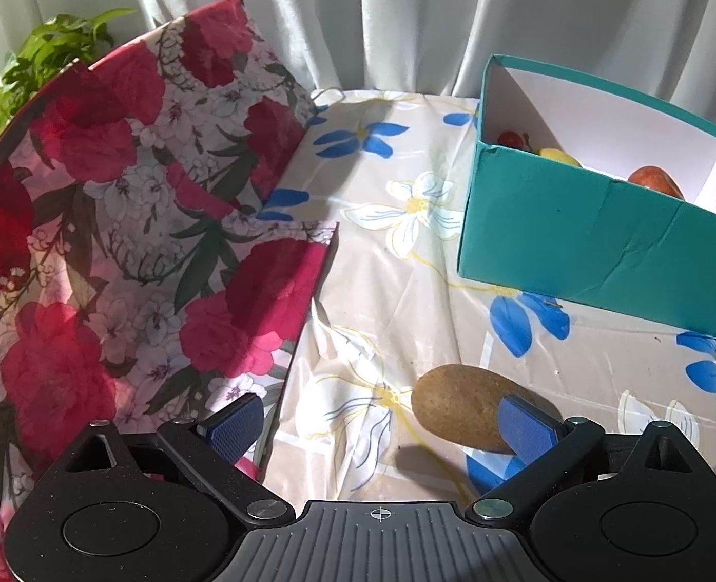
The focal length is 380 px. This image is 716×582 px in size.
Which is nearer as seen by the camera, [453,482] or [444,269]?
[453,482]

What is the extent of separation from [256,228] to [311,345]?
5.22 inches

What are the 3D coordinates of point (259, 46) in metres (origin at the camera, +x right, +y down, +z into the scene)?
(-0.113, -0.272, 0.356)

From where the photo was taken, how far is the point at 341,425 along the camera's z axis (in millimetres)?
211

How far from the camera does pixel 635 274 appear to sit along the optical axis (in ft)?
0.684

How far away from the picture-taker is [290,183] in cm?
36.5

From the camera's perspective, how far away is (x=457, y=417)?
0.177m

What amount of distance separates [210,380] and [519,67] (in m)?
0.384

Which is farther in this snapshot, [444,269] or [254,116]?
[254,116]

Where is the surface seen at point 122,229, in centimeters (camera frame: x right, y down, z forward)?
(-16.4, -4.4, 22.9)

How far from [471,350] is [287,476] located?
137 millimetres

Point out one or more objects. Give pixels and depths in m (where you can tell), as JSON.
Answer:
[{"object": "green plant", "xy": [45, 63]}, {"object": "flowered tablecloth", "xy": [403, 284], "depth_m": 0.272}, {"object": "teal box", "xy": [608, 243], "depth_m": 0.201}, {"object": "brown oval fruit", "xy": [456, 409], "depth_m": 0.179}, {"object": "floral paper bag", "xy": [121, 232], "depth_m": 0.229}]

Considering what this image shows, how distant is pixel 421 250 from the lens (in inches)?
11.31

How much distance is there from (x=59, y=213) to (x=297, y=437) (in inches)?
8.03

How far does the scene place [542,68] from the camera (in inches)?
11.77

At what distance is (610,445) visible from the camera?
7.8 cm

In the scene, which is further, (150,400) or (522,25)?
(522,25)

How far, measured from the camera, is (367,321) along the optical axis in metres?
0.254
